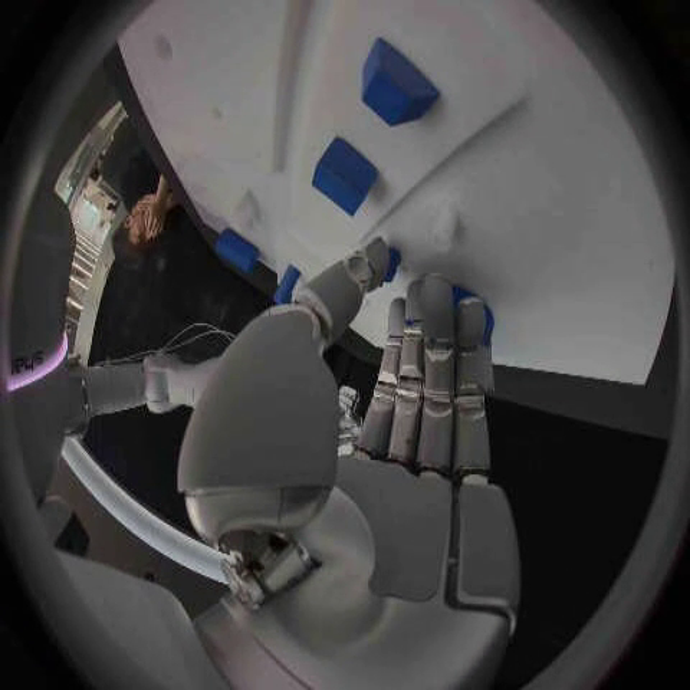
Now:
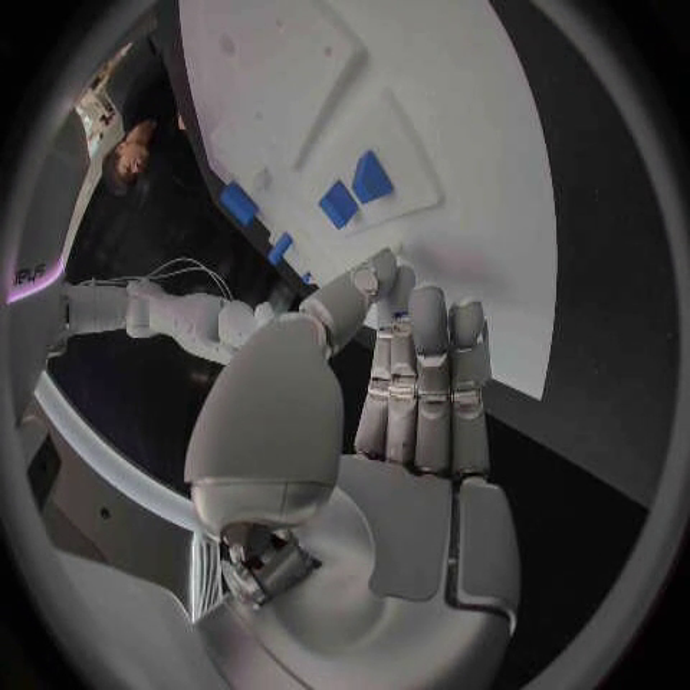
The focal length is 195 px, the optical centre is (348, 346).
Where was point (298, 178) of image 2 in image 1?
[285, 180]
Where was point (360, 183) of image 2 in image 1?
[375, 81]
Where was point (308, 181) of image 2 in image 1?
[297, 175]
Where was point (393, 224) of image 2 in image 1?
[435, 184]
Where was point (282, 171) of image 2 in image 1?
[265, 181]
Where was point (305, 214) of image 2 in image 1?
[305, 229]
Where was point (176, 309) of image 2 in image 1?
[193, 378]
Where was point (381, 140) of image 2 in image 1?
[393, 18]
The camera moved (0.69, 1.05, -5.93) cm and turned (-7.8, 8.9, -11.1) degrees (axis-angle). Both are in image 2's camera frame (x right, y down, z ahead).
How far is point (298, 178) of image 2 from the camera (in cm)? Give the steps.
Same point in image 1: (285, 180)
Lens distortion: too large to triangulate
Estimated depth ≈ 14.9 cm
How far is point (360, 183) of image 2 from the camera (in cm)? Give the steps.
Same point in image 1: (375, 81)
Lens distortion: too large to triangulate
Estimated depth ≈ 8.4 cm
